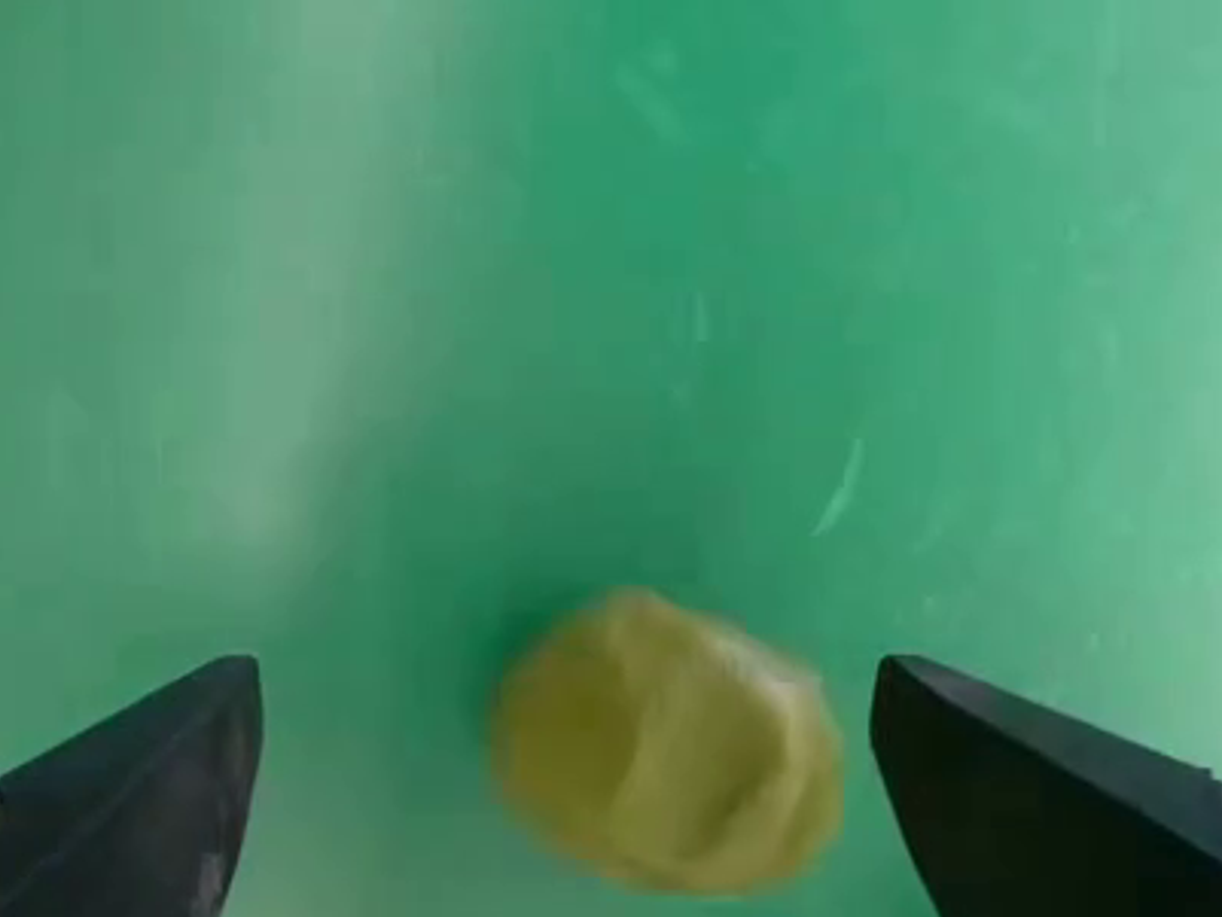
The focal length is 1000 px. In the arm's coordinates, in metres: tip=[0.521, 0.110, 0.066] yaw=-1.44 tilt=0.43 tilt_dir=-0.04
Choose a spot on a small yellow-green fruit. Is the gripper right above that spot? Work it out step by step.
Small yellow-green fruit: pixel (671, 741)
Spot straight below the gripper: (543, 687)
Gap right in the picture: about 0.017 m
Gap up in the picture: about -0.006 m
Picture right, in the arm's axes = (cos(yaw), sin(yaw)) = (cos(-1.44), sin(-1.44)) = (0.130, -0.991)
Picture up, in the arm's axes = (-sin(yaw), cos(yaw)) = (0.991, 0.130)
Move = gap right * picture right + gap up * picture up = 0.017 * (0.130, -0.991) + (-0.006) * (0.991, 0.130) = (-0.004, -0.018) m
Goal = tip + move = (0.521, 0.110) + (-0.004, -0.018) = (0.517, 0.092) m
Length of the move = sqrt((-0.004)^2 + (-0.018)^2) = 0.018 m
Lined up (within 0.02 m)? 0.018 < 0.02, so yes
